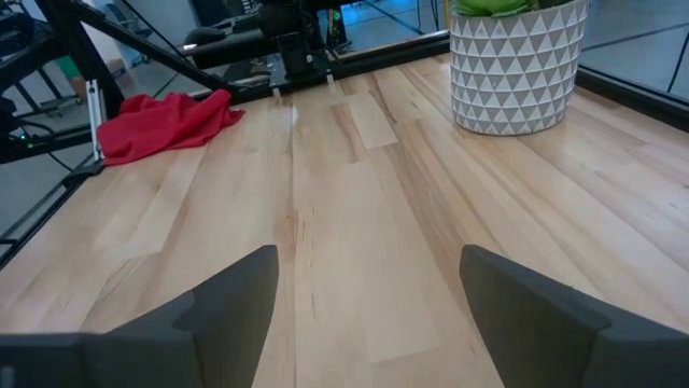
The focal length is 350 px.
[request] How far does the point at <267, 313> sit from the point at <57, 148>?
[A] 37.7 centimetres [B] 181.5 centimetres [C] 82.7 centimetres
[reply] C
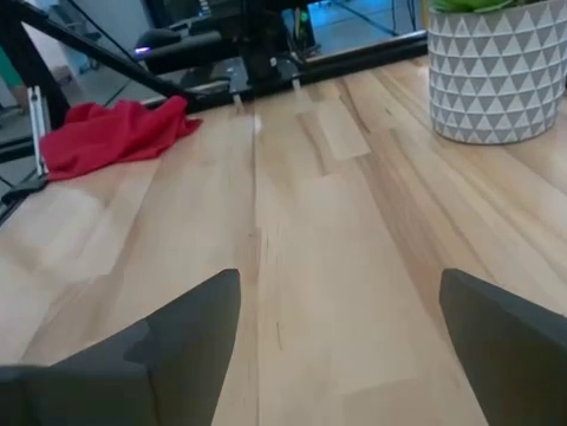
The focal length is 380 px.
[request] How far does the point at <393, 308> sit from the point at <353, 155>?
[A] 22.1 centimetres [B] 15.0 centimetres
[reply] A
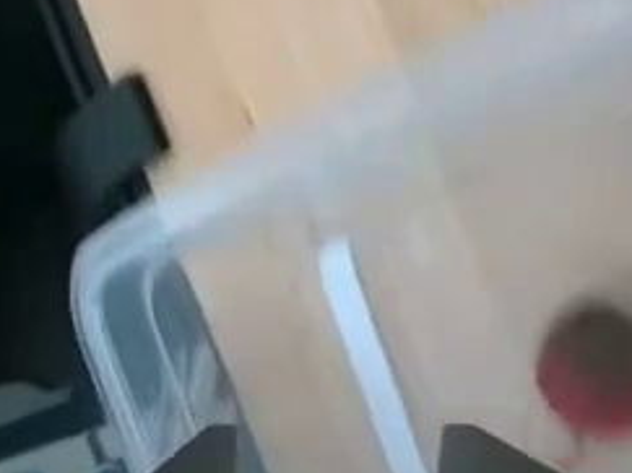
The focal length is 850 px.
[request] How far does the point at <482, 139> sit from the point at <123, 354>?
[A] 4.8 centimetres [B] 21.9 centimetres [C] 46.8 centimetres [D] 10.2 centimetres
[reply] D
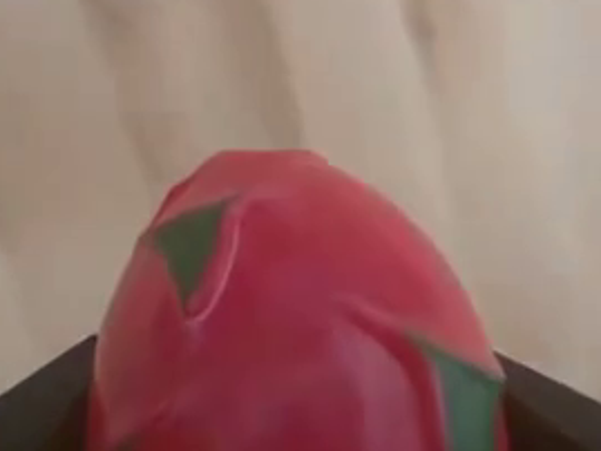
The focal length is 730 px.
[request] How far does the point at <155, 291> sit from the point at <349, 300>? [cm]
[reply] 2.1 centimetres
